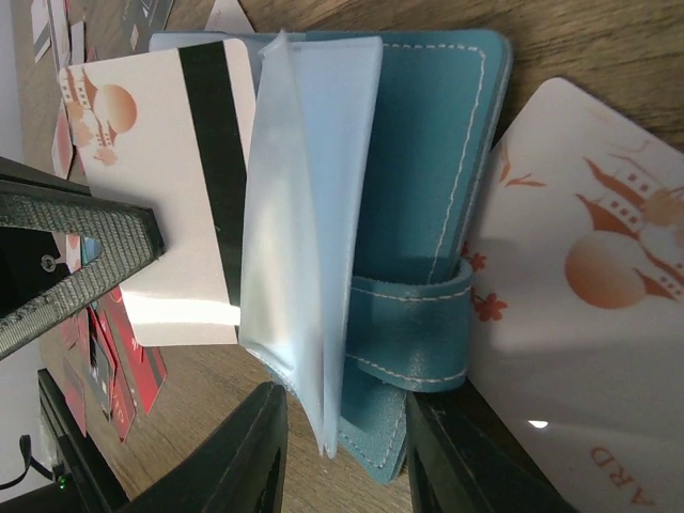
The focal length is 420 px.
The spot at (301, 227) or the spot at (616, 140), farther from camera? spot at (301, 227)
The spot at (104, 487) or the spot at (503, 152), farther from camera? spot at (104, 487)
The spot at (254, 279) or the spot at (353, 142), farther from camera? spot at (254, 279)
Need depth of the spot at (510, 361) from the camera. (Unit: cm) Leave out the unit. 8.1
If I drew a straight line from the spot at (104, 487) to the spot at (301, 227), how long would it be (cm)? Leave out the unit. 37.4
